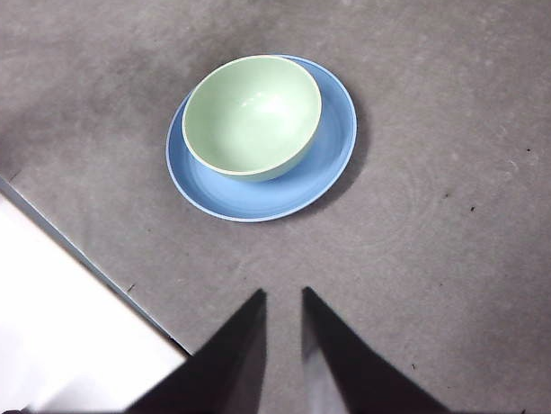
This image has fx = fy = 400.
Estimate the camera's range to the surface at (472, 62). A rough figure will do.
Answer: 43 cm
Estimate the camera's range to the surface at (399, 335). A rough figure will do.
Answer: 34 cm
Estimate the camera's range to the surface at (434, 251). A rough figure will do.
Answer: 36 cm
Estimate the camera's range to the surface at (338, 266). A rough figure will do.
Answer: 37 cm
